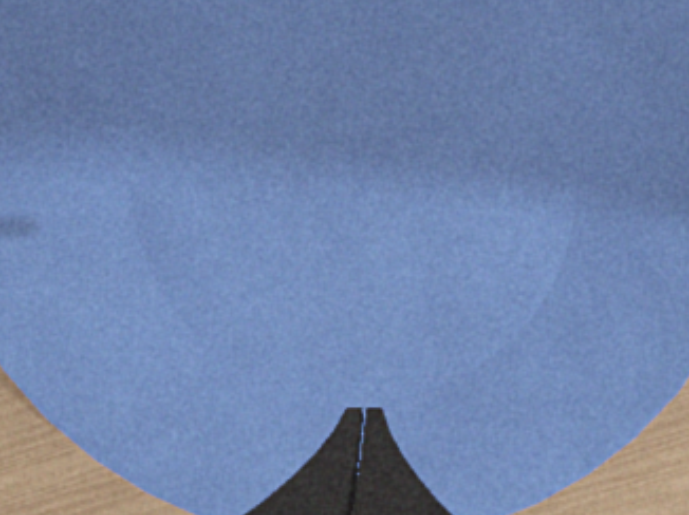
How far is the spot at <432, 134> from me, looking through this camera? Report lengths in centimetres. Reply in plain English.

Maybe 23.2cm.

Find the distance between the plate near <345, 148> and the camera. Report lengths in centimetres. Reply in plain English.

It's about 23.5cm away.

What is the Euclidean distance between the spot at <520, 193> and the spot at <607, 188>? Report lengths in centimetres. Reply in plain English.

Somewhere around 2.9cm.

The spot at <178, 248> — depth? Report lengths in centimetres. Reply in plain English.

The spot at <178, 248> sits about 24.9cm away.

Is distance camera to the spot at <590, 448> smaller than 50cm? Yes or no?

Yes

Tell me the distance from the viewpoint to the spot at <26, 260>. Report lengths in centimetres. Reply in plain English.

Approximately 24.0cm.

